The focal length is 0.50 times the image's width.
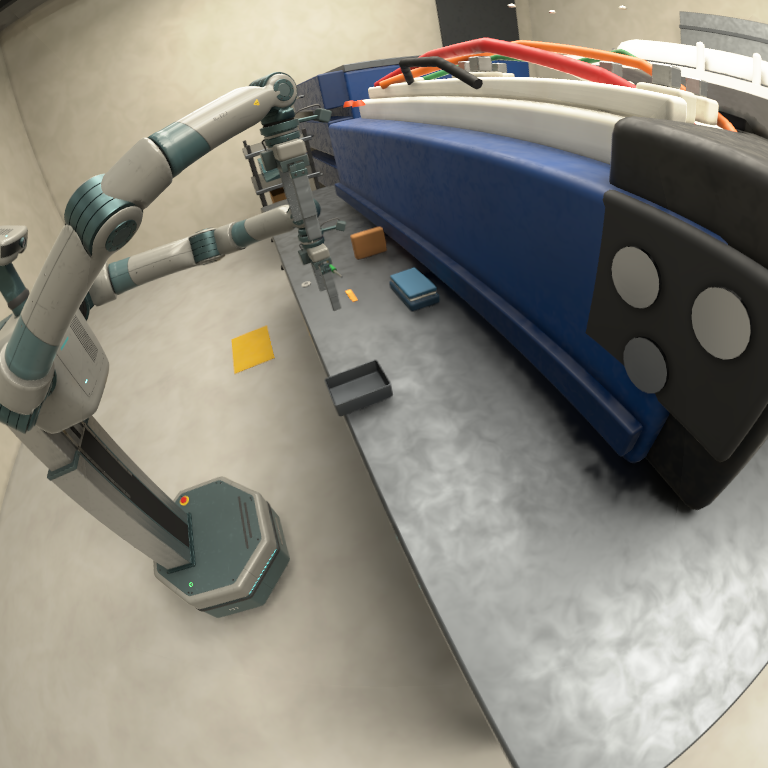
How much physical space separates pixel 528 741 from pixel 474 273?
1.12 metres

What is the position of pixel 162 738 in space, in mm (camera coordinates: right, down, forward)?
(-906, 1450, 903)

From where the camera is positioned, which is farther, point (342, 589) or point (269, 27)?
point (269, 27)

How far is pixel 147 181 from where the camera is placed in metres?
0.40

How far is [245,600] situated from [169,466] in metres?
1.08

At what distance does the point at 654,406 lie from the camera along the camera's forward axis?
22.90 inches

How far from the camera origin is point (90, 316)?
3.93 metres

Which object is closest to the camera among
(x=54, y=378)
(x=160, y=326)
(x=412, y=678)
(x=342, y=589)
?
(x=54, y=378)

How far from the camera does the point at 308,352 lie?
249.6 cm

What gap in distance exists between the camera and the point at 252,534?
4.361 ft

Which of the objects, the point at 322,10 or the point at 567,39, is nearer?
the point at 322,10

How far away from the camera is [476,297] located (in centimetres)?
104.1

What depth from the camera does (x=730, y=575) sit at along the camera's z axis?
1.552ft

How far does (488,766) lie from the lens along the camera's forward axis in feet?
2.61

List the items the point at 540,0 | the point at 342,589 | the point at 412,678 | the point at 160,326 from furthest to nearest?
the point at 540,0 → the point at 160,326 → the point at 342,589 → the point at 412,678

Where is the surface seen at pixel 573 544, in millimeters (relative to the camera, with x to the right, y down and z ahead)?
(358, 303, 625)

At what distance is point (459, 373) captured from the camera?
998mm

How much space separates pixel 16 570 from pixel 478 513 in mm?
2871

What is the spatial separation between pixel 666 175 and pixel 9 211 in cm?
551.4

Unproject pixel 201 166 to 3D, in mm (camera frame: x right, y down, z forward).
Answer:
(-2564, -3056, 4396)

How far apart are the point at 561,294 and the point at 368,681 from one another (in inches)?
54.17

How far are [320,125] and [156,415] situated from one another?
10.558 feet

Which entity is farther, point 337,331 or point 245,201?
point 245,201
